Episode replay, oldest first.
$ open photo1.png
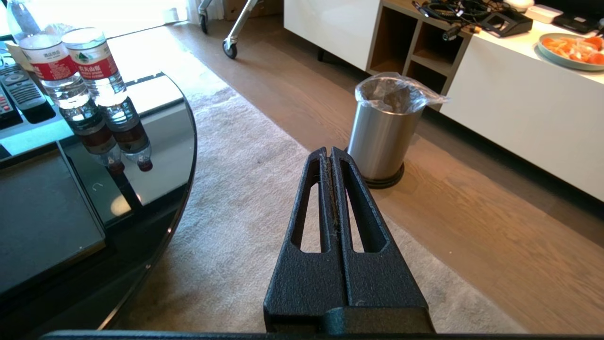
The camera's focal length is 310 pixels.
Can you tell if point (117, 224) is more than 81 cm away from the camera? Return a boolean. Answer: False
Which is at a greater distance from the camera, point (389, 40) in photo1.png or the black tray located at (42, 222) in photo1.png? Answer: Point (389, 40) in photo1.png
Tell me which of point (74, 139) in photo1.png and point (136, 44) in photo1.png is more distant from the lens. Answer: Point (136, 44) in photo1.png
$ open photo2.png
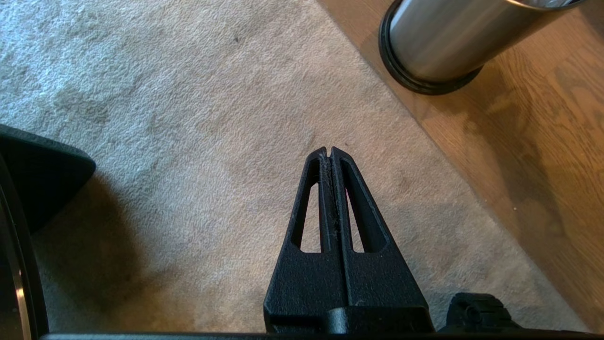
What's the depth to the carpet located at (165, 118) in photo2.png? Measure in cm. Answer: About 64 cm
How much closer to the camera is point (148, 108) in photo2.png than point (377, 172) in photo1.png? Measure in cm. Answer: 39 cm
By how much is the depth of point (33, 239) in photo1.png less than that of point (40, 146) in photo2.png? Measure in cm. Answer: 9 cm
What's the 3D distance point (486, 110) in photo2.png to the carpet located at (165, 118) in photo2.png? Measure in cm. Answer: About 68 cm
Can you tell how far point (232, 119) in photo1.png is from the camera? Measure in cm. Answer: About 129 cm
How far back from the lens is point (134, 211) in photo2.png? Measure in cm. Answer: About 64 cm
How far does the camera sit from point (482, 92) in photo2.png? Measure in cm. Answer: About 65 cm
